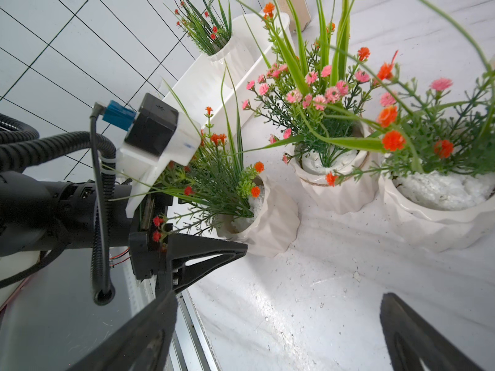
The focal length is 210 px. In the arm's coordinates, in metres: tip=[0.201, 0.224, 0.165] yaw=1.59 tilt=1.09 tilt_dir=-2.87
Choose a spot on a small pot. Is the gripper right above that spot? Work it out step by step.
Small pot: pixel (270, 235)
Spot straight below the gripper: (343, 318)
Offset right in the image ≈ -0.059 m
Offset up in the image ≈ 0.073 m
Image right, in the arm's axes = (cos(yaw), sin(yaw)) = (cos(1.59), sin(1.59)) = (-0.019, 1.000)
Image up, in the arm's axes = (-sin(yaw), cos(yaw)) = (-1.000, -0.019)
Move = offset right × image right + offset up × image up = -0.059 × (-0.019, 1.000) + 0.073 × (-1.000, -0.019) = (-0.072, -0.060) m
New position = tip + move = (0.201, 0.224) + (-0.072, -0.060) = (0.129, 0.164) m
Distance to move = √((-0.072)² + (-0.060)²) = 0.094 m
Lined up (within 0.02 m)? 0.094 ≥ 0.02, so no
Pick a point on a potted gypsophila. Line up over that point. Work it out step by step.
Potted gypsophila: pixel (447, 183)
Spot straight below the gripper: (343, 318)
Offset right in the image ≈ 0.108 m
Offset up in the image ≈ 0.083 m
Image right, in the arm's axes = (cos(yaw), sin(yaw)) = (cos(1.59), sin(1.59)) = (-0.019, 1.000)
Image up, in the arm's axes = (-sin(yaw), cos(yaw)) = (-1.000, -0.019)
Move = offset right × image right + offset up × image up = 0.108 × (-0.019, 1.000) + 0.083 × (-1.000, -0.019) = (-0.085, 0.106) m
New position = tip + move = (0.201, 0.224) + (-0.085, 0.106) = (0.116, 0.330) m
Distance to move = √((-0.085)² + 0.106²) = 0.136 m
Lined up before the move (within 0.02 m)? 0.136 ≥ 0.02, so no
